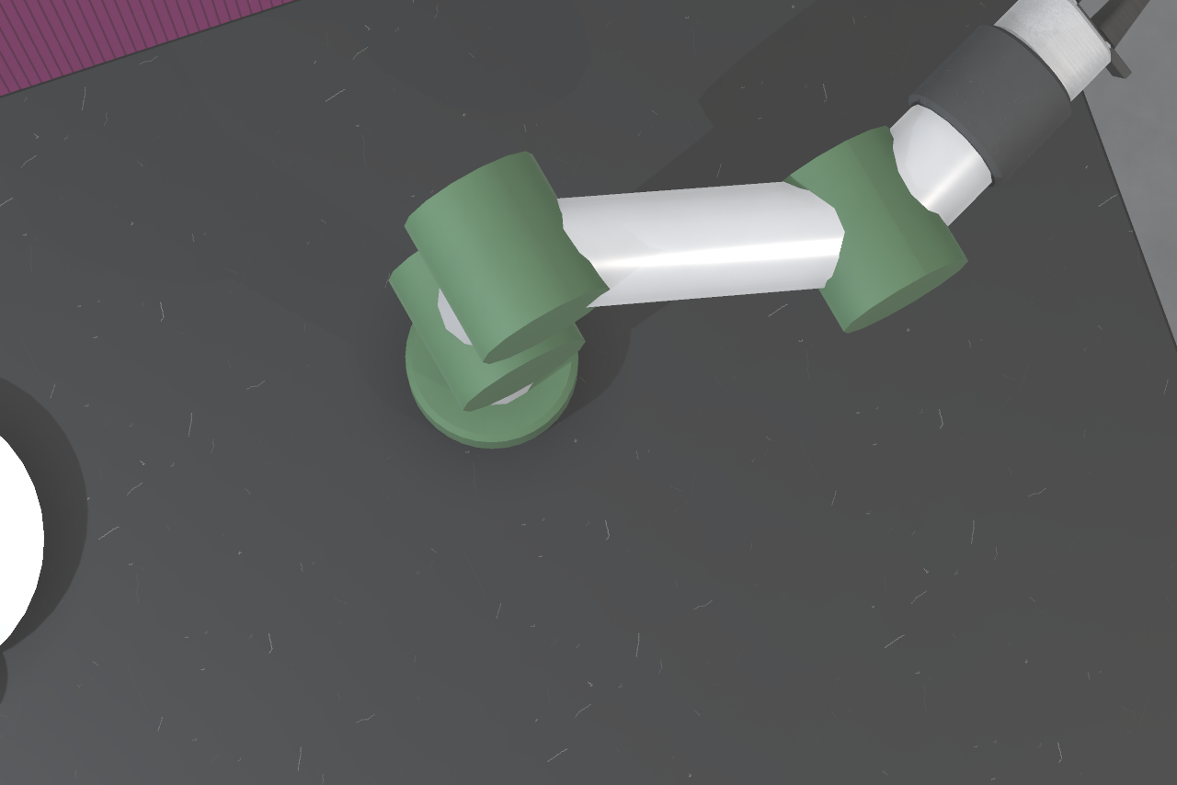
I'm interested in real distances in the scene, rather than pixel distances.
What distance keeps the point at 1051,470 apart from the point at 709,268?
381mm

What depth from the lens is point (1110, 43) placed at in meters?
2.38

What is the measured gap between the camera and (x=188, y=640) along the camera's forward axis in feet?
8.42

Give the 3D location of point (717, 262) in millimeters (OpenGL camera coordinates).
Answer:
(71, 72, -2299)

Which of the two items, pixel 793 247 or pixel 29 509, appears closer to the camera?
pixel 793 247

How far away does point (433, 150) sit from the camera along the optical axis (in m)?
2.62

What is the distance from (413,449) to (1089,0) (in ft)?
3.72

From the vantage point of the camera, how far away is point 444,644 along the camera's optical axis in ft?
8.42

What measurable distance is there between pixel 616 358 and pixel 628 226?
32.0cm

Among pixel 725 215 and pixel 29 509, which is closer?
pixel 725 215

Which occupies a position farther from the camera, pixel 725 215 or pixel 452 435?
pixel 452 435

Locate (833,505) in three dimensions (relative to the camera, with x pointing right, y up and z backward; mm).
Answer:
(152, -70, -2582)

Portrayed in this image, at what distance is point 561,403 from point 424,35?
258 millimetres

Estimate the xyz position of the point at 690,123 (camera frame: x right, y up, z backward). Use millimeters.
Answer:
(64, 169, -2621)

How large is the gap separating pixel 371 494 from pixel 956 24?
1.558ft

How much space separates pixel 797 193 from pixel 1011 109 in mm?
130

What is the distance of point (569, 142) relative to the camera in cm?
261.9

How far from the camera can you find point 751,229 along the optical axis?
2.30m

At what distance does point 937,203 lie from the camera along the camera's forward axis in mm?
2333

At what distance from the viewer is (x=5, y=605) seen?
2.55 m

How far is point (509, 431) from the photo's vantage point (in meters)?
2.55
